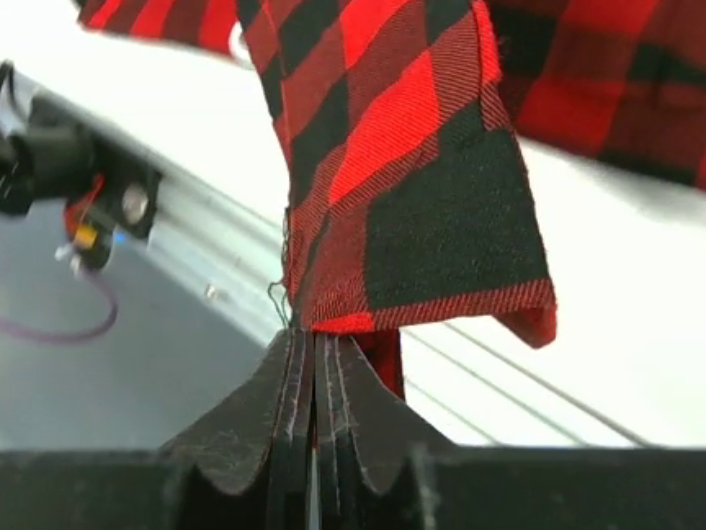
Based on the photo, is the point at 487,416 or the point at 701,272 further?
the point at 487,416

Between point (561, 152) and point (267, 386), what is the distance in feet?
0.802

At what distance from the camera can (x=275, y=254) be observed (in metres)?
0.438

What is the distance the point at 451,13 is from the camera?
6.19 inches

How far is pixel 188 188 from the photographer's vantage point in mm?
486

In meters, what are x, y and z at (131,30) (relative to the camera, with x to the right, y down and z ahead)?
(-0.166, -0.176, 0.468)

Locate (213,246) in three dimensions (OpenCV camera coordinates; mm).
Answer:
(-105, -14, 480)

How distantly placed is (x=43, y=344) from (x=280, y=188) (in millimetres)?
428

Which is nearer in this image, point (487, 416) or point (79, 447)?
point (487, 416)

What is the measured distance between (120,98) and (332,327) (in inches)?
17.99

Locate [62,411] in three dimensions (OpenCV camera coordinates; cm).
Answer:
(-32.0, 16.2, 69.4)

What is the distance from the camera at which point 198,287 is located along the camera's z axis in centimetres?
50.1

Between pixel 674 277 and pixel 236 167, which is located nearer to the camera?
pixel 674 277

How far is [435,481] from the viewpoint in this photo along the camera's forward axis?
34 mm

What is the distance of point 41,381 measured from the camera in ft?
2.351

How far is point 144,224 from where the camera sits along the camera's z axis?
52.2cm

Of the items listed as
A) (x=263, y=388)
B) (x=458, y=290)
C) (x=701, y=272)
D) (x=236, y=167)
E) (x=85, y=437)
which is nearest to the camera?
(x=263, y=388)

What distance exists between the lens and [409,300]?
5.11 inches

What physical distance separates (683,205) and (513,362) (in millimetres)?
115

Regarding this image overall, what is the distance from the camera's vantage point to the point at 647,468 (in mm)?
33

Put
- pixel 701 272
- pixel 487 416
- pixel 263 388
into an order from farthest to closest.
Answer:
pixel 487 416
pixel 701 272
pixel 263 388

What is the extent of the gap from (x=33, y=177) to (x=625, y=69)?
0.429 meters

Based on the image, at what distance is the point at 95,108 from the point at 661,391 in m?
0.481
